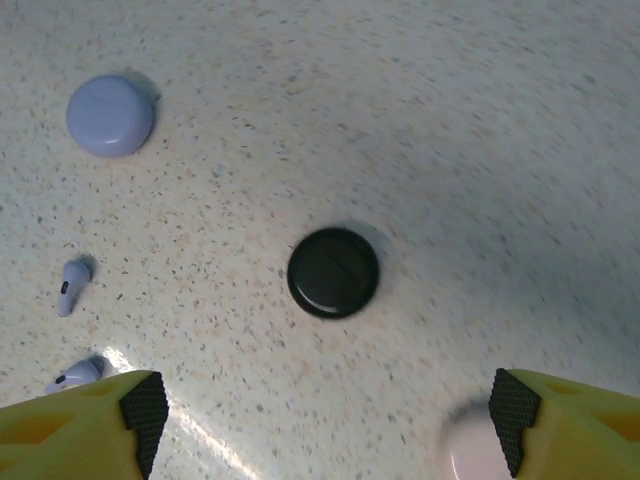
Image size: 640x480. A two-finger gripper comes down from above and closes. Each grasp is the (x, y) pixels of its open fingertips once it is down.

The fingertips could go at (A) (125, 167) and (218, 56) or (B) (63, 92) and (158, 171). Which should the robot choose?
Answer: B

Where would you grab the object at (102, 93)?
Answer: [[81, 167], [152, 76]]

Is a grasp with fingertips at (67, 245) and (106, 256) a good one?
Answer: No

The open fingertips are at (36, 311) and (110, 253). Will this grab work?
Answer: Yes

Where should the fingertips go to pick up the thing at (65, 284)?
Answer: [[40, 282], [114, 291]]

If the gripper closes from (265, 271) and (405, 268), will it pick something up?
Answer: Yes

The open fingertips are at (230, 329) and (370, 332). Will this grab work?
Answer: No

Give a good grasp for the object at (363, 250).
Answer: [[287, 321], [380, 228]]

